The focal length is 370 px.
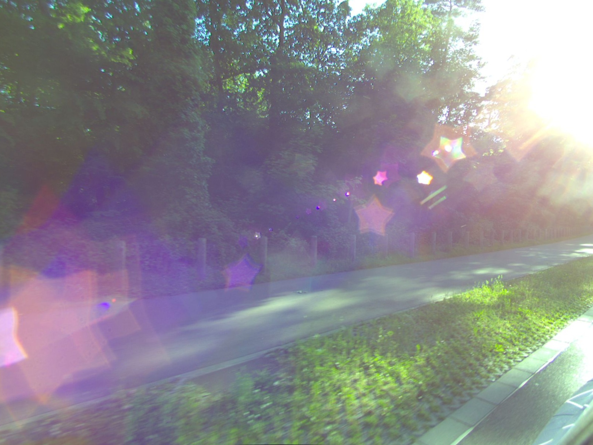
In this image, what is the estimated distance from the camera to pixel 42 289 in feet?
20.0

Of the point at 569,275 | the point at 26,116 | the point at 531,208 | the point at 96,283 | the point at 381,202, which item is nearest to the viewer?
the point at 96,283

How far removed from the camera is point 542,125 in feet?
104

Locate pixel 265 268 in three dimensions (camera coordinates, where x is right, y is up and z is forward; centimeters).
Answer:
(-73, -104, 864)

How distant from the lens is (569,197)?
31609mm

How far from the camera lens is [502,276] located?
957 cm

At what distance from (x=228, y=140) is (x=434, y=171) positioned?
11.7 m

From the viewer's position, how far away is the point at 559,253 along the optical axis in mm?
16548

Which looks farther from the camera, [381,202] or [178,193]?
[381,202]

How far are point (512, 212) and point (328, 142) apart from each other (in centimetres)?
1663

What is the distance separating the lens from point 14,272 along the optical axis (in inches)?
260

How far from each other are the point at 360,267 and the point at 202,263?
432cm

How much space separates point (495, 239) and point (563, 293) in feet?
44.1

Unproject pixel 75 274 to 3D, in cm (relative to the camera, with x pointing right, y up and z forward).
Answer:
(-418, -96, 680)

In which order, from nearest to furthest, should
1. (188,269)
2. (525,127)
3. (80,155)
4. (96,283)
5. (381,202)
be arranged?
(96,283) < (188,269) < (80,155) < (381,202) < (525,127)

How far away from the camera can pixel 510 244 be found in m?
19.6

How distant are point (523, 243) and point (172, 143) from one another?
1961cm

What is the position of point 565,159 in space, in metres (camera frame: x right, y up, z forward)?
(21.85, 4.93, 30.79)

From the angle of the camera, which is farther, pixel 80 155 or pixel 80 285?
pixel 80 155

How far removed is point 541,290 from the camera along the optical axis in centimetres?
767

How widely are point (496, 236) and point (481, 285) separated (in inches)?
572

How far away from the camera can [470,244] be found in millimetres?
16328

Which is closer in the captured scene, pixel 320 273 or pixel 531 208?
pixel 320 273
